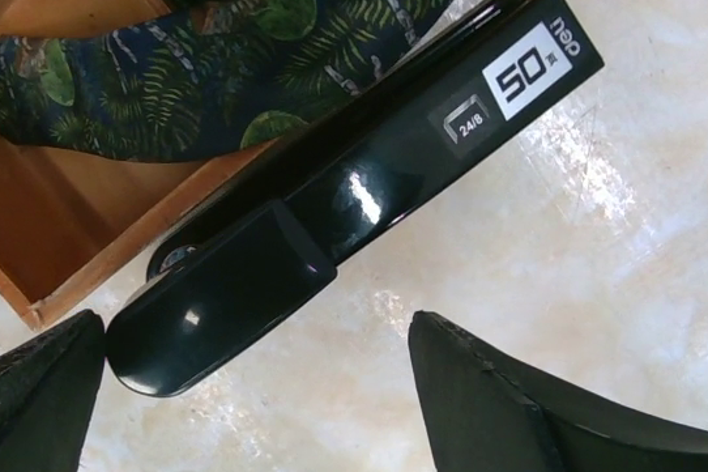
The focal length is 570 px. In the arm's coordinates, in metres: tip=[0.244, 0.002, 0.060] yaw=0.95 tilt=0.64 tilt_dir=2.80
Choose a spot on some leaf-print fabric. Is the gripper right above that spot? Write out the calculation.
Leaf-print fabric: at (244, 43)
Spot straight below the gripper: (261, 321)
Gap right in the image ≈ -0.002 m
Gap up in the image ≈ 0.068 m
Image right, in the arm's axes = (cos(yaw), sin(yaw)) = (cos(0.95), sin(0.95)) = (0.582, 0.813)
Image up, in the arm's axes = (-sin(yaw), cos(yaw)) = (-0.813, 0.582)
Move = gap right × image right + gap up × image up = -0.002 × (0.582, 0.813) + 0.068 × (-0.813, 0.582) = (-0.056, 0.038) m
Goal = tip + move = (0.244, 0.002) + (-0.056, 0.038) = (0.188, 0.040) m
Length of the move = √((-0.056)² + 0.038²) = 0.068 m
Lined up (within 0.02 m)? 0.068 ≥ 0.02, so no
